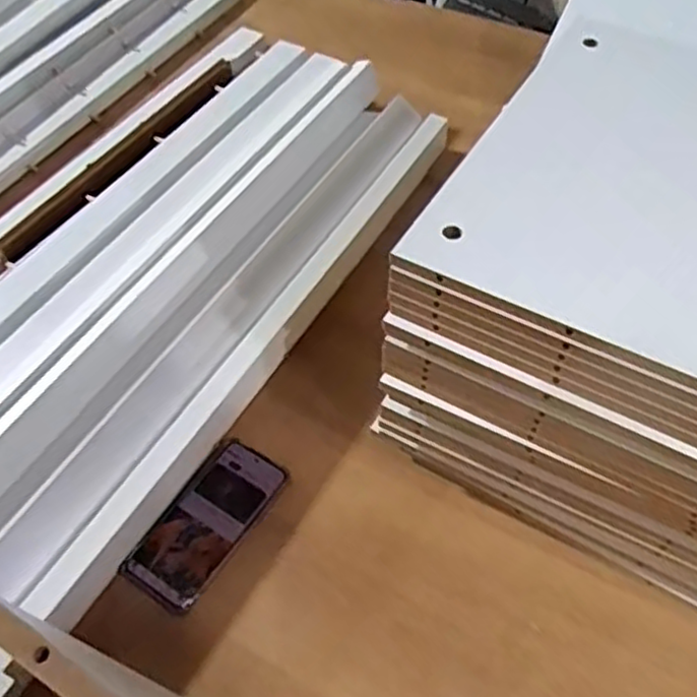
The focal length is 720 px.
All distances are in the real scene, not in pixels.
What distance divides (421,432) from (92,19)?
0.923 m

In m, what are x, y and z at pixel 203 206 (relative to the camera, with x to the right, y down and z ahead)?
(-0.169, -0.166, 0.848)

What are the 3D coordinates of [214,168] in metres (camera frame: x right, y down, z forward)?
(-0.165, -0.222, 0.893)

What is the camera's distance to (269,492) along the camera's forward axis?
0.712 m

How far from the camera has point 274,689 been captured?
2.016ft

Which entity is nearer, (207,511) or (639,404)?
(639,404)

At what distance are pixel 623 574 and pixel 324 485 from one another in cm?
28.8

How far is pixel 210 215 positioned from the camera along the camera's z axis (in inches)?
32.99

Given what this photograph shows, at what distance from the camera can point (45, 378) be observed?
0.706 metres

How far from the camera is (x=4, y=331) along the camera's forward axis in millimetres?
751

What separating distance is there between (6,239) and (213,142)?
28.3 centimetres

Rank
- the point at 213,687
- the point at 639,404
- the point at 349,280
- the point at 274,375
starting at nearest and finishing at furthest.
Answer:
1. the point at 639,404
2. the point at 213,687
3. the point at 274,375
4. the point at 349,280

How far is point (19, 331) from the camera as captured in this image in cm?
75.2

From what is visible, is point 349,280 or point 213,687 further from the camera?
point 349,280

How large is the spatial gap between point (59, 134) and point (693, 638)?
3.253 feet

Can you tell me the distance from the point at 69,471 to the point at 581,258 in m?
0.490

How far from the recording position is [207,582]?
661mm

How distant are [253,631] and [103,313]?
34.8 cm

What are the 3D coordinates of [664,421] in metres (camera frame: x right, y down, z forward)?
(0.215, 0.049, 0.491)

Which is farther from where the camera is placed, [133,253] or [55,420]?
[133,253]

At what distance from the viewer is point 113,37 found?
1.158 meters

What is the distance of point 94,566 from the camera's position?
0.618 m

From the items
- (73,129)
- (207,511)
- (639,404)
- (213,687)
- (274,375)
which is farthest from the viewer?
(73,129)
